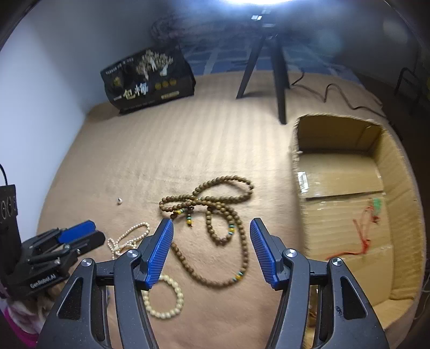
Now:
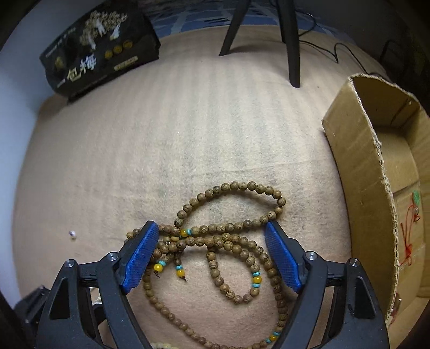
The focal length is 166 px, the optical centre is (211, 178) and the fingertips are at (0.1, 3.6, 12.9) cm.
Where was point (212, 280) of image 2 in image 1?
[206, 228]
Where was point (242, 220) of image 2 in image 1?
[228, 196]
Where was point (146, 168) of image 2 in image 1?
[181, 166]
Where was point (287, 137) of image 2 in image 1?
[264, 156]
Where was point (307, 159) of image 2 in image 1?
[273, 168]
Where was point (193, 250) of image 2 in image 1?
[199, 211]
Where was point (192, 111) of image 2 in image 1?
[212, 136]
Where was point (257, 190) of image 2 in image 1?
[238, 180]
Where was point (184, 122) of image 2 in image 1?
[207, 143]
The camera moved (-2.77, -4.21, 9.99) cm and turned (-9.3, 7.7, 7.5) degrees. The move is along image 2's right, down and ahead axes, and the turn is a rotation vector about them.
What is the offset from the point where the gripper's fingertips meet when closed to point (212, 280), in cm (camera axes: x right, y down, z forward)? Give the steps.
Match in image 1: (206, 228)
Lens distortion: too large to triangulate
Depth by eye ~ 10.2 cm
Right of the camera ~ 0.0 cm
Down from the camera ~ 7.3 cm
Offset = (right, down, depth) - fingertips = (0.0, 7.3, 10.2) - (0.1, 3.6, 12.9) = (-0.1, 3.7, -2.7) cm
Between the fingers? no
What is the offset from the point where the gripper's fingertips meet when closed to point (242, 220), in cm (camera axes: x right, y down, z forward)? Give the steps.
Match in image 1: (228, 196)
Lens distortion: small
With the camera's turn undone = (228, 196) rotated by (9.3, -7.7, -7.5) degrees = (206, 168)
Parallax in y = 168 - 220 = -52 px
Pixels from centre = 168 - 178 = -10 px
Depth = (focal length * move down - pixels from centre * move ahead) / parallax = (166 * (-4.21) - (-10) * 9.99) / (-52) = (-698.86 - (-99.9)) / (-52) = -598.96 / (-52) = 11.5 cm
Right of the camera = (x - centre x) * depth / focal length = (242 - 211) * 11.5 / 166 = 2.1 cm
Down from the camera = (y - centre y) * depth / focal length = (220 - 178) * 11.5 / 166 = 2.9 cm
Offset = (right, down, depth) - fingertips = (2.1, 2.9, 11.5) - (0.1, 3.6, 12.9) = (2.0, -0.7, -1.4) cm
Between the fingers? maybe
